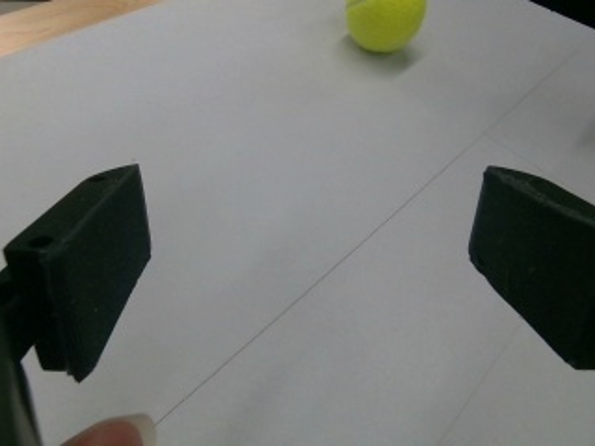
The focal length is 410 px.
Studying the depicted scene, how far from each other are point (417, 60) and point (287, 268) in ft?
0.81

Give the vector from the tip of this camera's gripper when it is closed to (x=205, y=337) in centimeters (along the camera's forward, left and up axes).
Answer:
(8.9, 4.6, -6.1)

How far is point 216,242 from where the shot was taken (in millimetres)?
229

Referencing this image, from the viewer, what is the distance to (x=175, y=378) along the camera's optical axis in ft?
0.60

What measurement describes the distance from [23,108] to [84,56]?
70mm

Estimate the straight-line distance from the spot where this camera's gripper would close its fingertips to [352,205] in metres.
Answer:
0.15

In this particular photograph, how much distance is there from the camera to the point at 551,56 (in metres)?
0.40

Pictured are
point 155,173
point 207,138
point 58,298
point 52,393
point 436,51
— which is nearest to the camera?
point 58,298

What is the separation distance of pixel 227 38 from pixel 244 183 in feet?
0.55

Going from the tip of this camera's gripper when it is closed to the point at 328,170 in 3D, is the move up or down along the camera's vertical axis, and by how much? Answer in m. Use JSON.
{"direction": "up", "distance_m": 0.031}

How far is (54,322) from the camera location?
0.223ft

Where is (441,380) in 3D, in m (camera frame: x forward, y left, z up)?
(0.199, -0.071, -0.077)

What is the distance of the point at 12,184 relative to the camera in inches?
9.19

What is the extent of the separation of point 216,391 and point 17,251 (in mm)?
139

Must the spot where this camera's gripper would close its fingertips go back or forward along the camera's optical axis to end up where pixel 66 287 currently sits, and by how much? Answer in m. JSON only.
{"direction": "back", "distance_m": 0.041}

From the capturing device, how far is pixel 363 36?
337 millimetres

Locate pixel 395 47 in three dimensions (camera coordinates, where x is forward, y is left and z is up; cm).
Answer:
(34.3, -8.2, 14.9)

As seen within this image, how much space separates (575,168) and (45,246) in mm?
347

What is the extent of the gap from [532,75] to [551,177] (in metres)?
0.13

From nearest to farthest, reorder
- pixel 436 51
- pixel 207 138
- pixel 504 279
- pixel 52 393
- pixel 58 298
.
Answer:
pixel 58 298
pixel 504 279
pixel 52 393
pixel 207 138
pixel 436 51

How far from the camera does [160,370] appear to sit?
184 mm

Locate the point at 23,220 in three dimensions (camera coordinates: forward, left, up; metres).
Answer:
(0.220, 0.154, 0.002)

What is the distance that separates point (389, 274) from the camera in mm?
232

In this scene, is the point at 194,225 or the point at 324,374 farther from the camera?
the point at 194,225

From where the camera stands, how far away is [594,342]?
0.240 feet

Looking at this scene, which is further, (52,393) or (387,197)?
(387,197)

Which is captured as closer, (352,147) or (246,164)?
(246,164)
